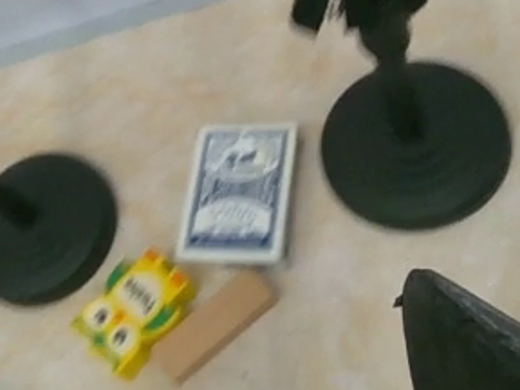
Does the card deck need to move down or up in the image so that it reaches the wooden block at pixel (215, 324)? down
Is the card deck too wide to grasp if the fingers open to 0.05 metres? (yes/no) Yes.
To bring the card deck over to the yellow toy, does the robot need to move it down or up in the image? down
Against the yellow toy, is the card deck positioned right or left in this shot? right
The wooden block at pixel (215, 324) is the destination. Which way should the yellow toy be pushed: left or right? right
